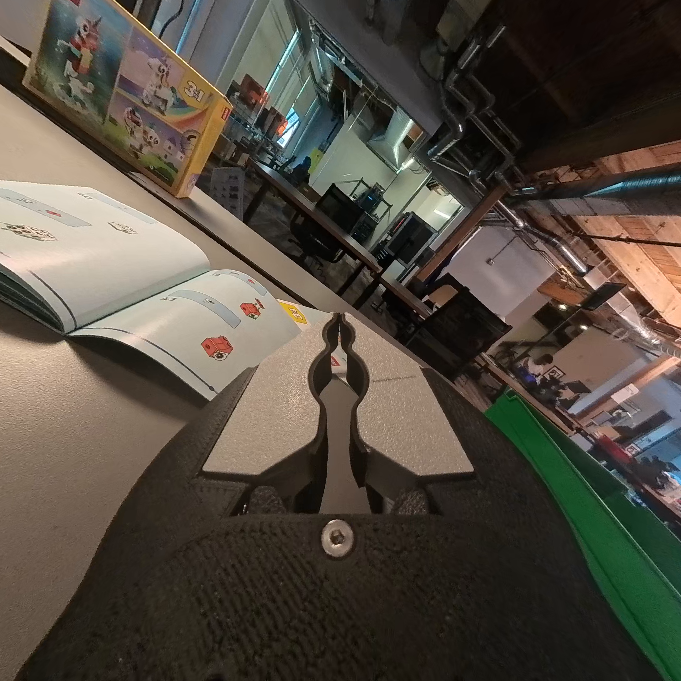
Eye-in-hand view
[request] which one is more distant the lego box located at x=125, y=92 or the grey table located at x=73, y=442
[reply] It would be the lego box.
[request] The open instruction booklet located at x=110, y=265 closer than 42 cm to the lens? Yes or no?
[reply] Yes.
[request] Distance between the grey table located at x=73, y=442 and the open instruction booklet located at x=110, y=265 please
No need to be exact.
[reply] Around 12 cm.
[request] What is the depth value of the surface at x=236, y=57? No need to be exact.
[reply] Around 405 cm.
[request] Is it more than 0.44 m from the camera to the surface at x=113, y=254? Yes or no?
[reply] No.
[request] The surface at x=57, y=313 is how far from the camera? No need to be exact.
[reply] It's about 14 cm away.
